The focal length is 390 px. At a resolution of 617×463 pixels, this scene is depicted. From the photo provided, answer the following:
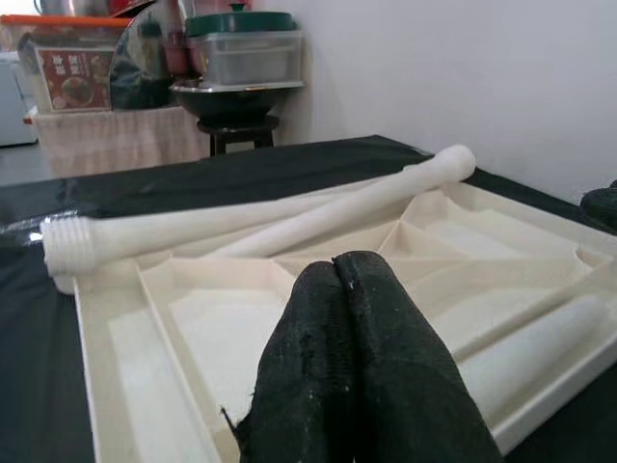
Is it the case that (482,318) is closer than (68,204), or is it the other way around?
(482,318)

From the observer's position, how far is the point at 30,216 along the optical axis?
0.53m

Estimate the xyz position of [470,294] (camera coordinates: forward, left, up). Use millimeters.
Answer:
(356, -142, -58)

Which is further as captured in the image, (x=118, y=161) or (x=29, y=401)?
(x=118, y=161)

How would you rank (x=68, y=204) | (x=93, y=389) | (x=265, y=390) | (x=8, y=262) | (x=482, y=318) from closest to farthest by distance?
(x=265, y=390)
(x=93, y=389)
(x=482, y=318)
(x=8, y=262)
(x=68, y=204)

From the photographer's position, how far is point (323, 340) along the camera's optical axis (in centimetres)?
6.6

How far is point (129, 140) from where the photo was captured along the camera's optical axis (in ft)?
4.34

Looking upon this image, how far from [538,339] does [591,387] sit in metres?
0.04

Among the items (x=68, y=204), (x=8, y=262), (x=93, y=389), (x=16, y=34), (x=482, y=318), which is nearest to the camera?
(x=93, y=389)

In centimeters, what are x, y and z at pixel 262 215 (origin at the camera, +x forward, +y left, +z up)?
(43.1, 5.6, 1.6)

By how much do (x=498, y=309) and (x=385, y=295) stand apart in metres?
0.30

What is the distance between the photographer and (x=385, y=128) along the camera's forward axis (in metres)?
0.92

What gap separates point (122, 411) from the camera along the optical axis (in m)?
0.24

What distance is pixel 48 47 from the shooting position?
1.16 metres

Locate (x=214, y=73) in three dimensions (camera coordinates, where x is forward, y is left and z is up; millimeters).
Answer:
(1081, 275, 432)

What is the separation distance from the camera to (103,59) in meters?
1.21

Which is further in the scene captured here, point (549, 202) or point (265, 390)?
point (549, 202)

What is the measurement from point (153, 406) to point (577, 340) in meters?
0.30

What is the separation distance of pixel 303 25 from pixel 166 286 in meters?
0.98

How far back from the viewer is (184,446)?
22.6cm

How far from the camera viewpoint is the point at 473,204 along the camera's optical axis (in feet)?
1.73

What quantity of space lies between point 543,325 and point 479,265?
8.2 cm

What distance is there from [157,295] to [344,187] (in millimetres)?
281
